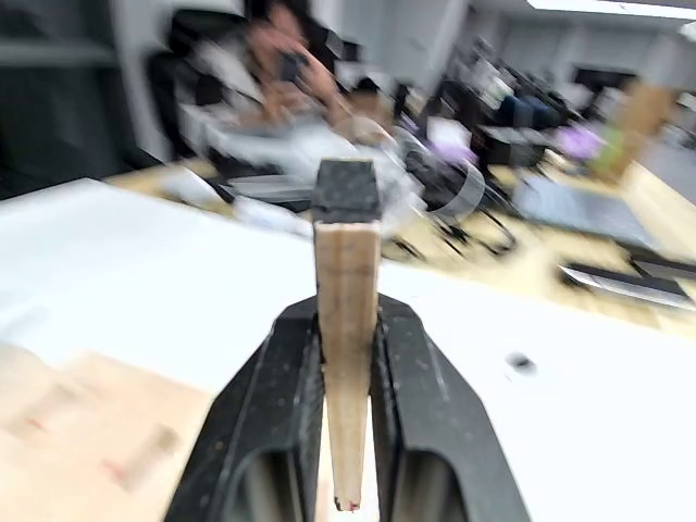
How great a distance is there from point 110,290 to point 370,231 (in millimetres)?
393

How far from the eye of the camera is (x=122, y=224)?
1.596ft

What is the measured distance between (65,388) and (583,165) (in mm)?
1382

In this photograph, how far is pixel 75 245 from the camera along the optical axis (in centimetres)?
42.9

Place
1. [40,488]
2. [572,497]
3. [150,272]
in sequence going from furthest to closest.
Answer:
1. [150,272]
2. [572,497]
3. [40,488]

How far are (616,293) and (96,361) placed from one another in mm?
577

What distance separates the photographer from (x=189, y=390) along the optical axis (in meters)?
0.23

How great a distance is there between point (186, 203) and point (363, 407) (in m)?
0.59

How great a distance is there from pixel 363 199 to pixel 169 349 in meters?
0.29

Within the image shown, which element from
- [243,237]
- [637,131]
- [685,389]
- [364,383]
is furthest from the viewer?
[637,131]

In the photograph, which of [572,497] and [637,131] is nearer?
[572,497]

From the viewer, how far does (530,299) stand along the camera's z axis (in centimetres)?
42.6

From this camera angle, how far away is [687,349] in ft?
1.15

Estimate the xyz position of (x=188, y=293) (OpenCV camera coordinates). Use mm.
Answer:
(-175, 13, 365)

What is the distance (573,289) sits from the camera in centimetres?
45.4

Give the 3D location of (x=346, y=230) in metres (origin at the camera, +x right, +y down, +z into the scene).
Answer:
(0.000, -0.010, 0.065)

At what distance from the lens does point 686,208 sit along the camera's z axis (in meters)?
0.85

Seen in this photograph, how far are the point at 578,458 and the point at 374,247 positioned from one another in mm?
274

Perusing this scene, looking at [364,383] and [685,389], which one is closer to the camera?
[364,383]

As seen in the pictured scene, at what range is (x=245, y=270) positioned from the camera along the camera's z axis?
1.349ft

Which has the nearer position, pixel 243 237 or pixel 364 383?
pixel 364 383

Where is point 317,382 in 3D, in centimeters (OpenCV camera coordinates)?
(-0.7, 2.2, 7.2)

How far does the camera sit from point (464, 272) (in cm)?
47.0
